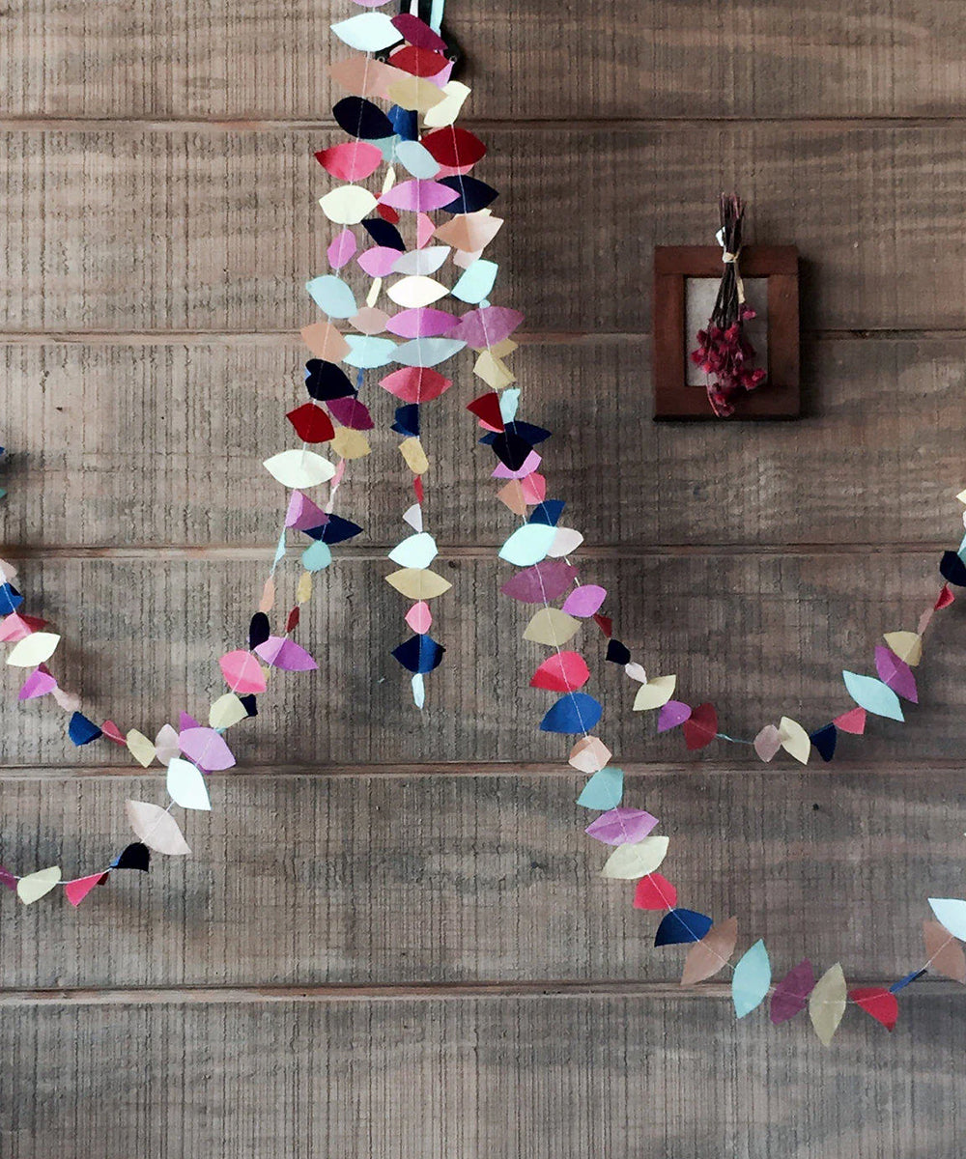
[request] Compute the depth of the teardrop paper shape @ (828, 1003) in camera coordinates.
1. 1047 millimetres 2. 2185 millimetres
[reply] 1. 1047 millimetres
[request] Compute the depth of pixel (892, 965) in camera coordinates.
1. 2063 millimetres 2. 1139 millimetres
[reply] 2. 1139 millimetres
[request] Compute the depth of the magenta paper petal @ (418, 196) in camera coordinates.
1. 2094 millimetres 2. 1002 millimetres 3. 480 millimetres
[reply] 2. 1002 millimetres
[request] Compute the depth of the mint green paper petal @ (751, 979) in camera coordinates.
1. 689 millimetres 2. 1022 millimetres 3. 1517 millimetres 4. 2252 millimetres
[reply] 2. 1022 millimetres
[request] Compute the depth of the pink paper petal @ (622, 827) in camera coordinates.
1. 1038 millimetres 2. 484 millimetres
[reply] 1. 1038 millimetres
